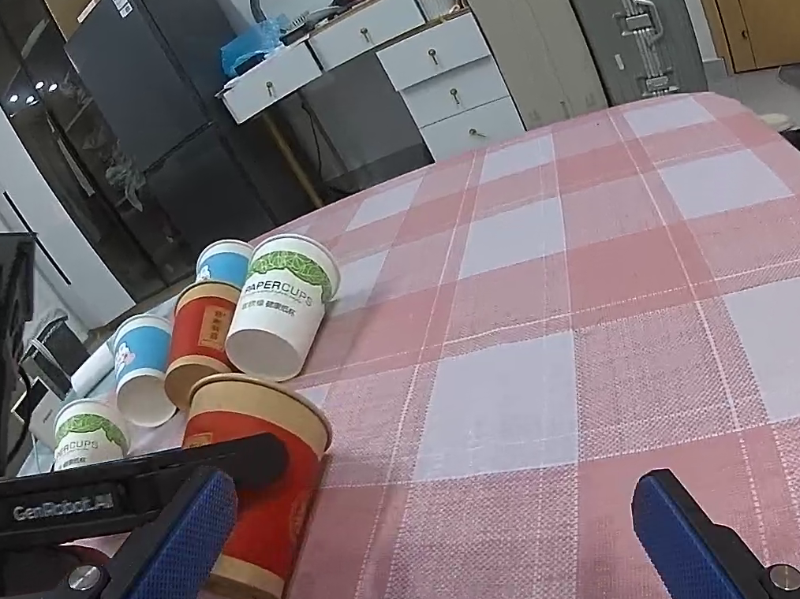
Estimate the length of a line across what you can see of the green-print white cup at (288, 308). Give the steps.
Real size ≈ 5.8 cm
Edges: (240, 294), (322, 319)
Size in the image = √((322 - 240)² + (319 - 294)²) = 86 px
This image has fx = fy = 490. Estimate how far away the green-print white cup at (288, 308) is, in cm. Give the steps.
Depth = focal length · real size / size in the image = 490 · 5.8 / 86 = 33.0 cm
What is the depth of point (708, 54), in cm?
157.0
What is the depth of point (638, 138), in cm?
36.2
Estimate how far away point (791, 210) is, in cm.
21.5
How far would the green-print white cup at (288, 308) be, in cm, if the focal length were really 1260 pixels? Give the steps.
Depth = focal length · real size / size in the image = 1260 · 5.8 / 86 = 85.0 cm
